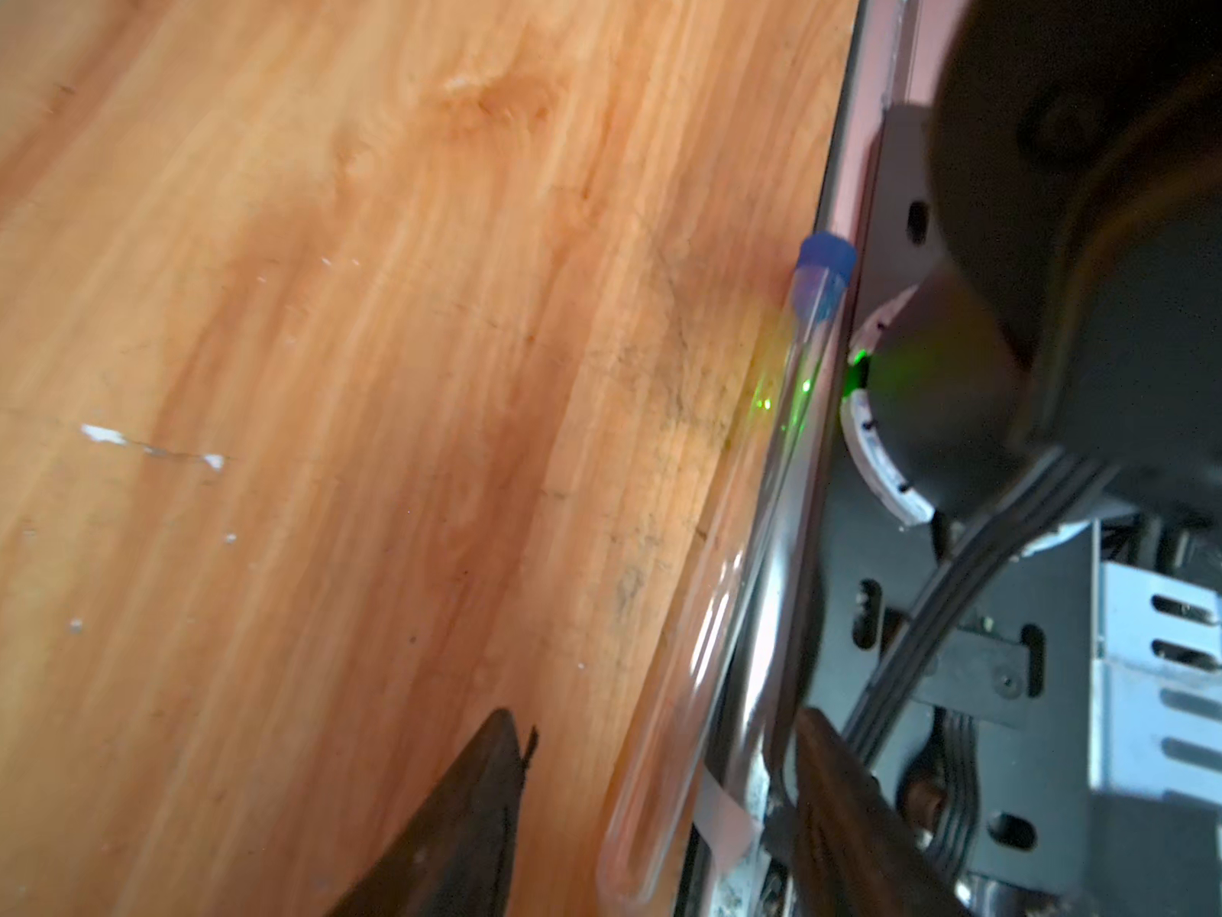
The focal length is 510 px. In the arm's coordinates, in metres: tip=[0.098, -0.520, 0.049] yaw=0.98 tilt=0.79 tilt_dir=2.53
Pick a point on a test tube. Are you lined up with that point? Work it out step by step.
Test tube: pixel (705, 619)
Going straight down, the gripper lands at: (658, 708)
Offset right in the picture ≈ 0.012 m
Offset up in the picture ≈ 0.020 m
Picture right, in the arm's axes = (cos(yaw), sin(yaw)) = (cos(0.98), sin(0.98)) = (0.557, 0.830)
Picture up, in the arm's axes = (-sin(yaw), cos(yaw)) = (-0.830, 0.557)
Move = offset right × picture right + offset up × picture up = 0.012 × (0.557, 0.830) + 0.020 × (-0.830, 0.557) = (-0.010, 0.021) m
Goal = tip + move = (0.098, -0.520) + (-0.010, 0.021) = (0.088, -0.499) m
Distance to move = √((-0.010)² + 0.021²) = 0.023 m
Lined up (within 0.02 m)? 0.023 ≥ 0.02, so no
